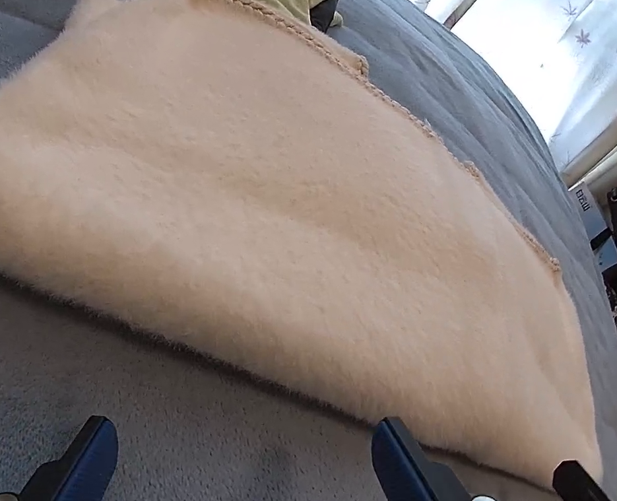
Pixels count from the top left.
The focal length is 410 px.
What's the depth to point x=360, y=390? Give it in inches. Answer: ~6.1 inches
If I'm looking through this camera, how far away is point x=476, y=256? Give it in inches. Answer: ~10.2 inches
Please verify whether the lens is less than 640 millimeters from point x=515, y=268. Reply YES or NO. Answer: YES
